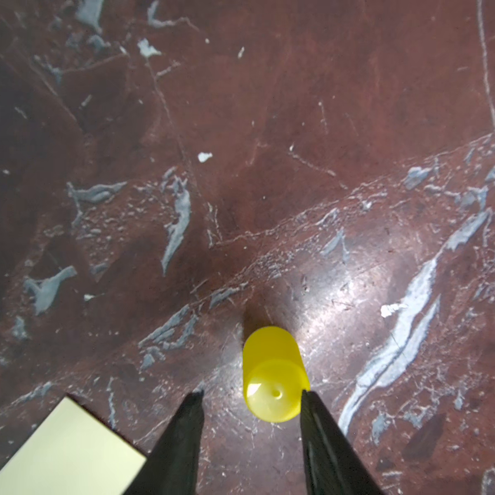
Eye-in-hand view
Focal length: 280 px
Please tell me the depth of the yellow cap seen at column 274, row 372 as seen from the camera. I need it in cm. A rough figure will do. 10 cm.
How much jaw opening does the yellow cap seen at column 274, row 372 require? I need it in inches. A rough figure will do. 1 in.
